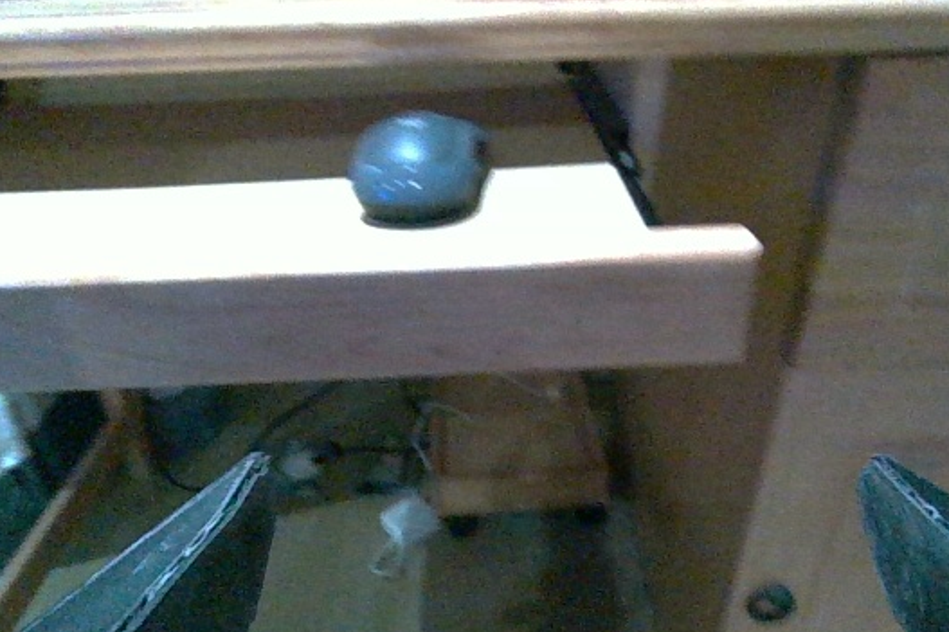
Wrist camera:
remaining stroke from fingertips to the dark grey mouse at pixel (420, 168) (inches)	8
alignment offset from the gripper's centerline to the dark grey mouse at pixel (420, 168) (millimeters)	left 43; down 24
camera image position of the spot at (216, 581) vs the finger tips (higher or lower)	lower
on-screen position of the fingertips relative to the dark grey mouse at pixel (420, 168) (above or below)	below
